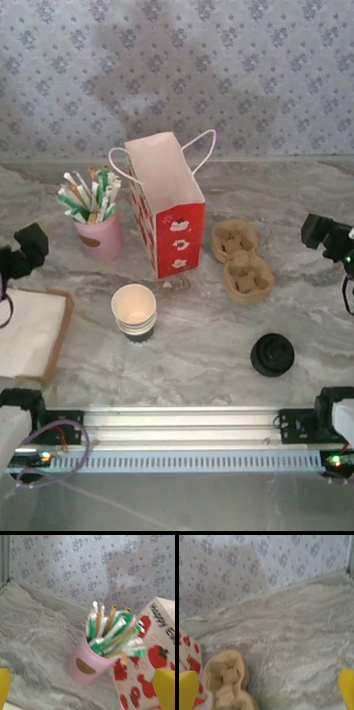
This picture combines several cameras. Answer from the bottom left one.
Tell me the gap between the fingertips and the pink cup at (86, 664). Answer in mm.
Answer:
264 millimeters
how much further forward from the gripper tips to the bag at (165, 655)
Answer in mm.
Answer:
183 millimeters
With respect to the gripper, is the bag at (165, 655) located on the left or on the right?
Answer:
right
